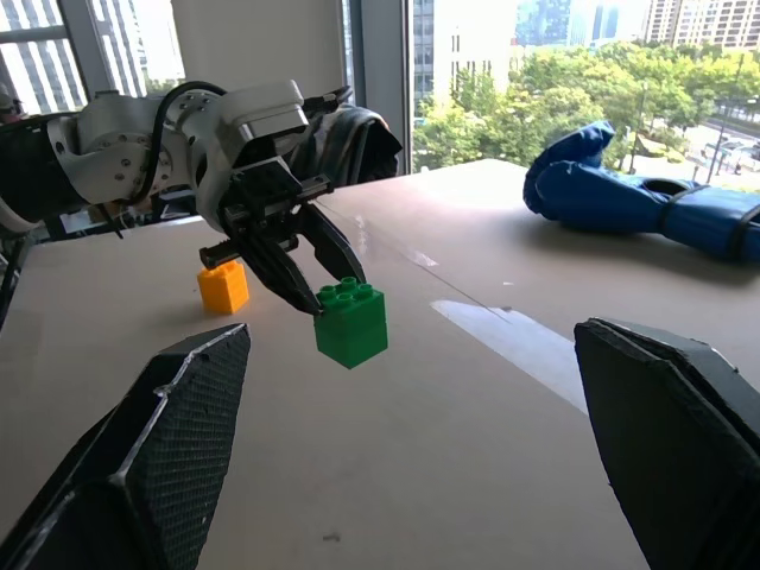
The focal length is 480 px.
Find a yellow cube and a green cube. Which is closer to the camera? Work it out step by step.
Yellow cube: pixel (222, 285), depth ≈ 41.8 cm
Green cube: pixel (352, 329), depth ≈ 25.8 cm
Depths: 25.8 < 41.8
Answer: green cube
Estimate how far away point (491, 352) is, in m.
0.361
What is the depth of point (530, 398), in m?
0.311
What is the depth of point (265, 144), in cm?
26.8
